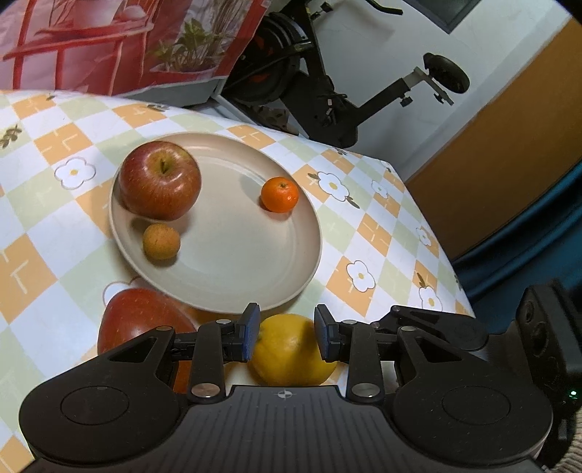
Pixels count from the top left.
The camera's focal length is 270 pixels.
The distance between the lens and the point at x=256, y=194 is eleven inches.
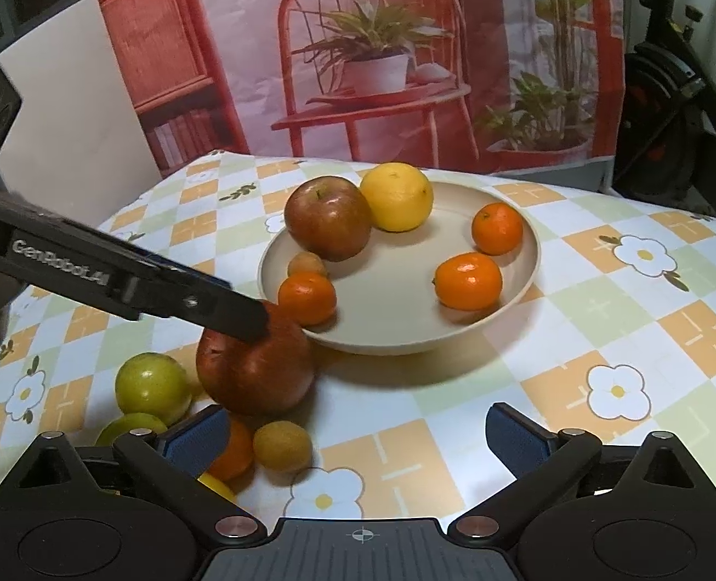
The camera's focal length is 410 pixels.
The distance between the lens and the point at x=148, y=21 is twenty-four inches.
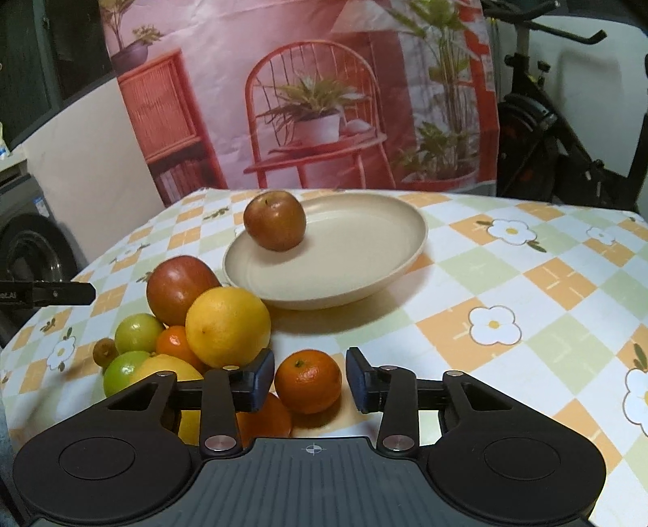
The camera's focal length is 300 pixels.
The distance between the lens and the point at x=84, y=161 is thirty-six inches.
